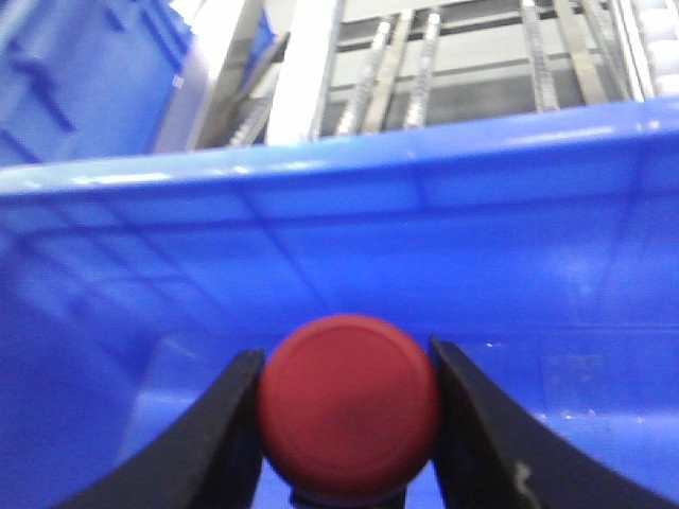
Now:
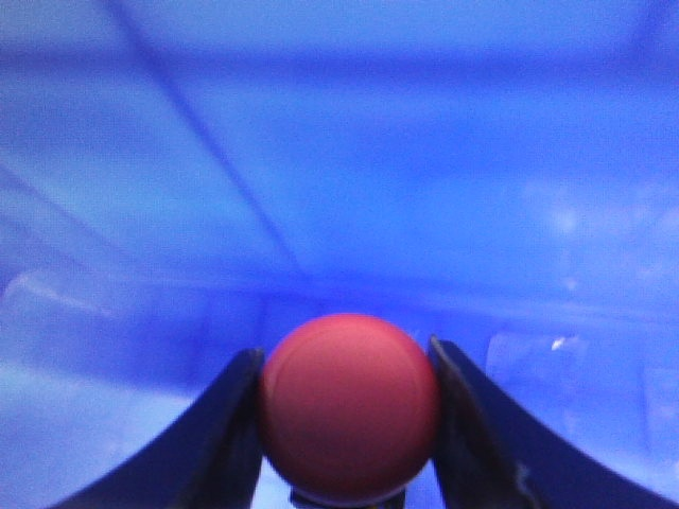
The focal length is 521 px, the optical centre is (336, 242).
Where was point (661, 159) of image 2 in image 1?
[473, 242]
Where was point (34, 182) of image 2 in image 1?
[193, 278]
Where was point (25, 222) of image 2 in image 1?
[179, 301]
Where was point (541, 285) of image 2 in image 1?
[469, 313]
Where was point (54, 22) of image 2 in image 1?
[224, 213]
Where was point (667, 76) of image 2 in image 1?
[451, 214]
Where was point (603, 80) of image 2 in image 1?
[429, 216]
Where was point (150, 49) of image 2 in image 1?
[259, 219]
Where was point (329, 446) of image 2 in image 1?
moved
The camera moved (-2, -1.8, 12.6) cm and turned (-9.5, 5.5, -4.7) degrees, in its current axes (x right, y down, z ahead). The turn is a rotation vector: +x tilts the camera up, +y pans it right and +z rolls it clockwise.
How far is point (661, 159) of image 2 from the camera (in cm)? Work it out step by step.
Match in image 1: (473, 242)
Lens distortion: small
Without the rotation = (473, 242) rotated by (9.5, -5.5, 4.7) degrees = (425, 165)
Shift in x = 425 − 661 = -236 px
Pixels from centre = 425 − 336 = 89 px
Depth = (focal length × move right − pixels from centre × move ahead) ÷ shift = (521 × (-2) − 89 × 12.6) ÷ (-236) = (-1042 − 1121.4) ÷ (-236) = -2163.4 ÷ (-236) = 9.2 cm
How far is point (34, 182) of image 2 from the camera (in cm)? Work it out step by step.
Match in image 1: (193, 278)
Lens distortion: small
Without the rotation = (193, 278) rotated by (9.5, -5.5, 4.7) degrees = (138, 177)
Shift in x = 138 − 34 = 104 px
Pixels from centre = 138 − 336 = -198 px
Depth = (focal length × move right − pixels from centre × move ahead) ÷ shift = (521 × (-2) − (-198) × 12.6) ÷ 104 = (-1042 − (-2494.8)) ÷ 104 = 1452.8 ÷ 104 = 14.0 cm
